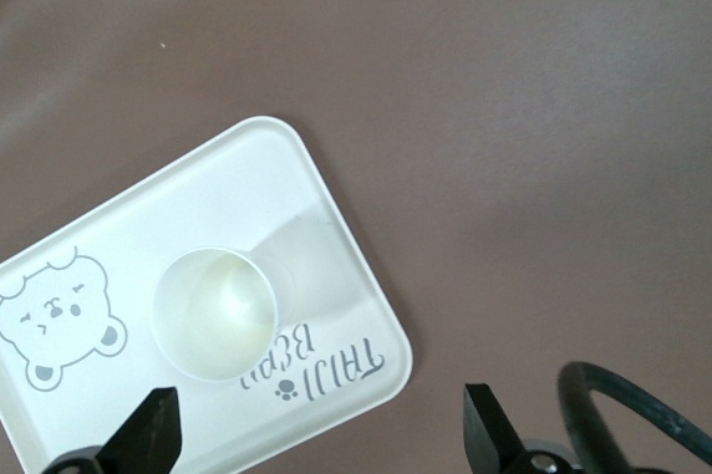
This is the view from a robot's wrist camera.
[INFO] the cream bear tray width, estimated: 22.2 cm
